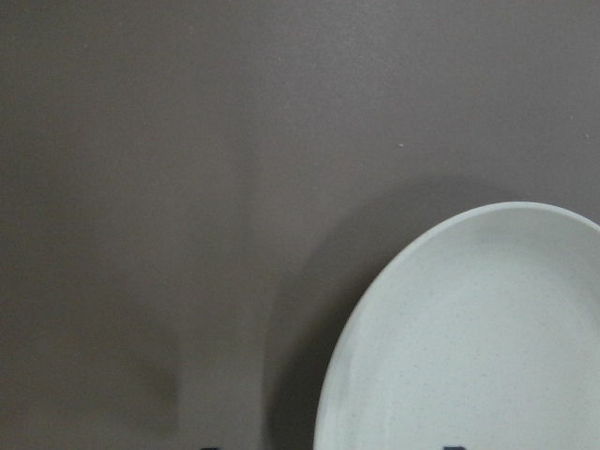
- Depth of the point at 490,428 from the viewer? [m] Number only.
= 0.207
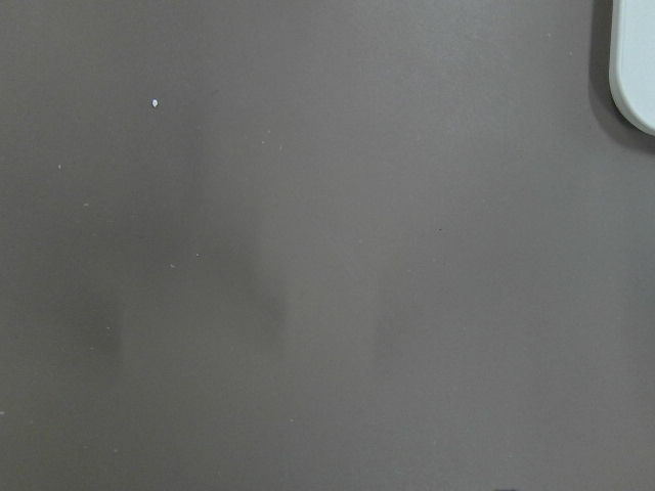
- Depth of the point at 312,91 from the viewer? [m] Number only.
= 0.255
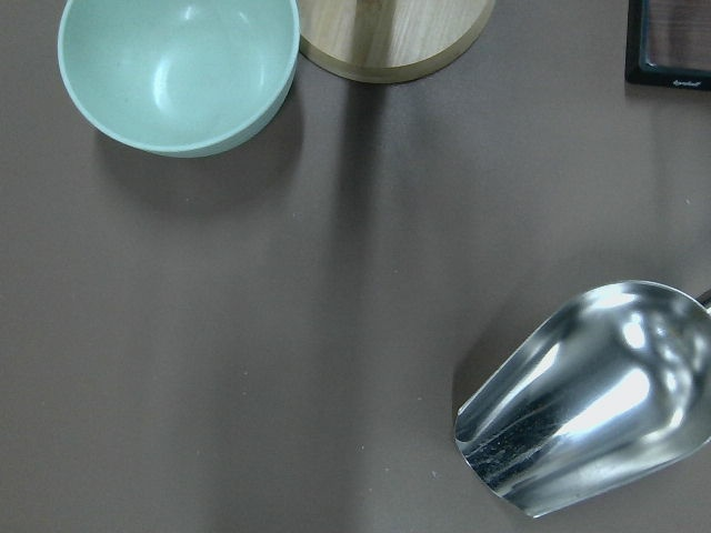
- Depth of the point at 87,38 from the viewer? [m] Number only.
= 0.297
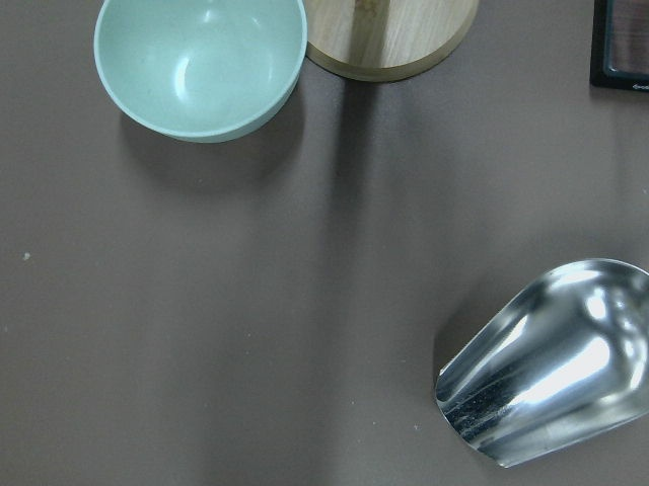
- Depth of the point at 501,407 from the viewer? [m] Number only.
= 0.297
